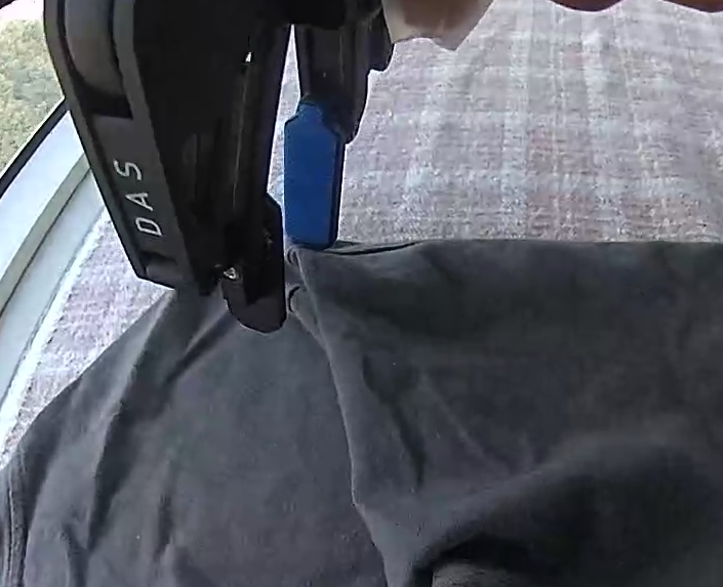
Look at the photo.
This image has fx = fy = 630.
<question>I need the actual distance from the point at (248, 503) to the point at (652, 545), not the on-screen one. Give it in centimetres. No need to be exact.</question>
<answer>Roughly 11 centimetres</answer>
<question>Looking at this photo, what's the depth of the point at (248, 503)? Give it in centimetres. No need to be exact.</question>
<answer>Roughly 18 centimetres</answer>
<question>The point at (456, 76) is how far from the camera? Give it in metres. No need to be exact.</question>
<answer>Roughly 0.32 metres</answer>
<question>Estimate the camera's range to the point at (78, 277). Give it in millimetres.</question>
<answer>Roughly 271 millimetres</answer>
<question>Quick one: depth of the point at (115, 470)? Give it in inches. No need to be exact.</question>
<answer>Roughly 8 inches</answer>
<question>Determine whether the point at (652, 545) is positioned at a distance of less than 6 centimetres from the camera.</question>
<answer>No</answer>
